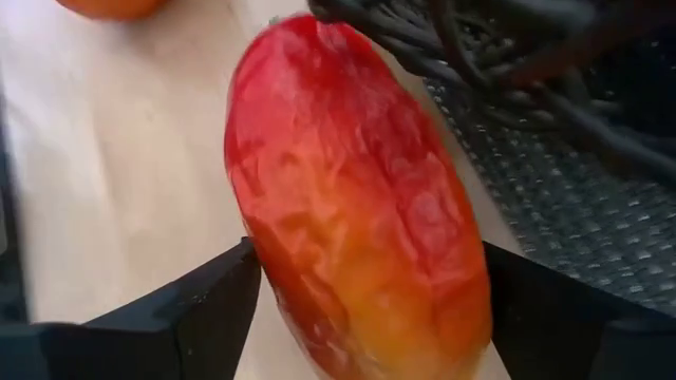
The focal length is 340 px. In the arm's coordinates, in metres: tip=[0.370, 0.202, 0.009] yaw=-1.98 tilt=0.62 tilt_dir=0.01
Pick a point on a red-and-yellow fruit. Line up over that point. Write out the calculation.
Red-and-yellow fruit: pixel (355, 200)
Where the gripper would land: (367, 251)
Error right in the image ~ 0.005 m, after correcting for the viewing angle (in raw pixels, the point is left of the landing spot)
Error up in the image ~ 0.010 m
Image right, in the arm's axes = (cos(yaw), sin(yaw)) = (cos(-1.98), sin(-1.98)) = (-0.398, -0.917)
Image up, in the arm's axes = (-sin(yaw), cos(yaw)) = (0.917, -0.398)
Move = error right * image right + error up * image up = 0.005 * (-0.398, -0.917) + 0.010 * (0.917, -0.398) = (0.007, -0.009) m
New position = tip + move = (0.370, 0.202) + (0.007, -0.009) = (0.377, 0.193) m
Distance to move = sqrt(0.007**2 + (-0.009)**2) = 0.011 m
Lined up to begin with (within 0.02 m)? 0.011 < 0.02, so yes
